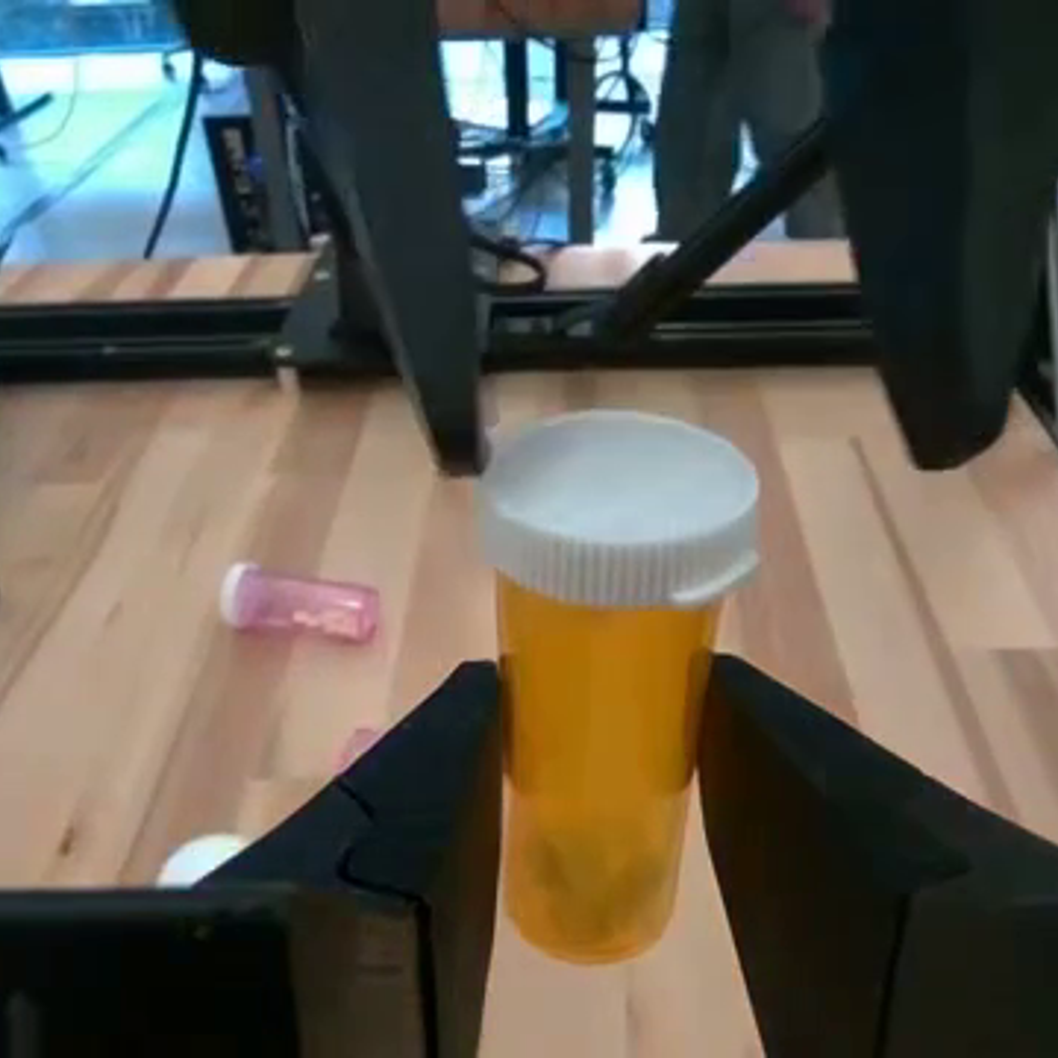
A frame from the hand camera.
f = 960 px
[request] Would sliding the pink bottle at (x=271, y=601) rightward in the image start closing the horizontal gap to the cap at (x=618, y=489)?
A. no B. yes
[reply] B
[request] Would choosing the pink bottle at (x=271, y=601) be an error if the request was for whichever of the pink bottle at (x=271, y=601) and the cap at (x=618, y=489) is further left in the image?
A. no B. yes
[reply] A
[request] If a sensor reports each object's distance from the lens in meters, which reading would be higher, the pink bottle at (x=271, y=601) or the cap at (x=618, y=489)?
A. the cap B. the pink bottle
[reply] B
